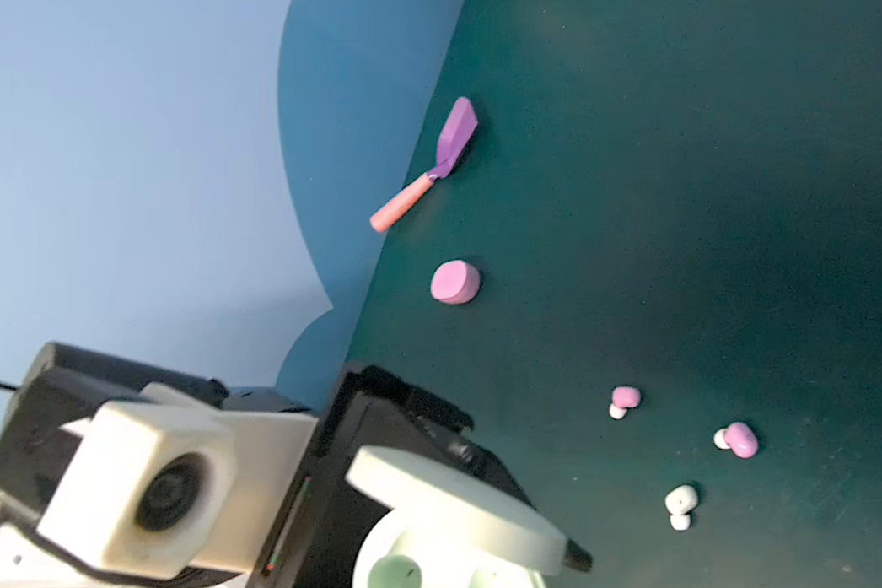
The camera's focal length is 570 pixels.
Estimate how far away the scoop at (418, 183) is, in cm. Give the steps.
Physical span ≈ 19.1 cm
Edges: (384, 231), (473, 108)
Apparent span = √((473 − 384)² + (231 − 108)²) = 152 px
Depth = focal length × physical span ÷ apparent span = 570 × 19.1 ÷ 152 = 71.6 cm
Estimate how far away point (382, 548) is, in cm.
16.0
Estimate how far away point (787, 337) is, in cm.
36.9
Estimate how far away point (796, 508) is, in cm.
33.9
